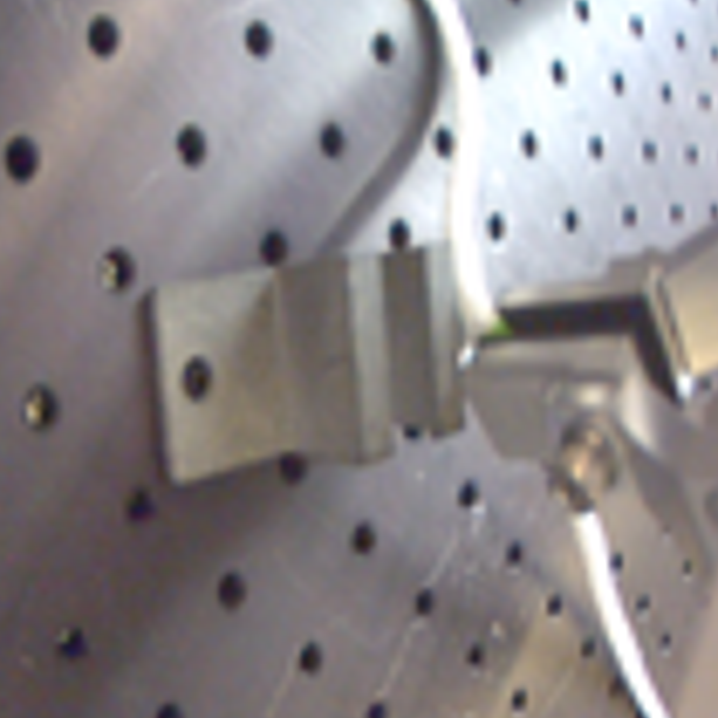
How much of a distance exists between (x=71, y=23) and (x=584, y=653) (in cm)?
20.4

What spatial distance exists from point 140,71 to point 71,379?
4.6cm

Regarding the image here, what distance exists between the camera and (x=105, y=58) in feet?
0.419

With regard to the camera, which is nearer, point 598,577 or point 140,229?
point 140,229

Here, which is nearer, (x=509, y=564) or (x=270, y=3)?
(x=270, y=3)

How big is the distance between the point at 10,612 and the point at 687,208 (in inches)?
9.76

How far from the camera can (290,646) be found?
0.153 metres

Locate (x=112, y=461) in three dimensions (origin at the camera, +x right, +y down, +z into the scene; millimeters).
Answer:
(-46, 14, 129)

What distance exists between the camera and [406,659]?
0.173 meters

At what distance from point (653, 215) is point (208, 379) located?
0.566ft

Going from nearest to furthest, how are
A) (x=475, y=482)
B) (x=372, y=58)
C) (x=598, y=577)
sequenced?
(x=372, y=58) → (x=475, y=482) → (x=598, y=577)

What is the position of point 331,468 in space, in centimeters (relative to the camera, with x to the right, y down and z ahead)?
(-0.6, 1.8, 15.9)

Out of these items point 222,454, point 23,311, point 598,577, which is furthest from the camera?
point 598,577

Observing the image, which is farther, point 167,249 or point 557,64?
point 557,64

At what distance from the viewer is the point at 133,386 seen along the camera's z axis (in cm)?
13.2

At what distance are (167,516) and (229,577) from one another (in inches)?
0.84

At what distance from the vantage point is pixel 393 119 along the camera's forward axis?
6.63 inches

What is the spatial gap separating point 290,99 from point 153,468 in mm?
65

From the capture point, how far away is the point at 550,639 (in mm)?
207

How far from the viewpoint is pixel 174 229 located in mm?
136

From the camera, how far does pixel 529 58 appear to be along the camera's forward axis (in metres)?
0.198

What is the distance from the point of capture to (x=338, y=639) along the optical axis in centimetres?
16.1

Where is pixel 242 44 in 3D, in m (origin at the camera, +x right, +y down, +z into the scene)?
(-0.024, -0.050, 0.144)
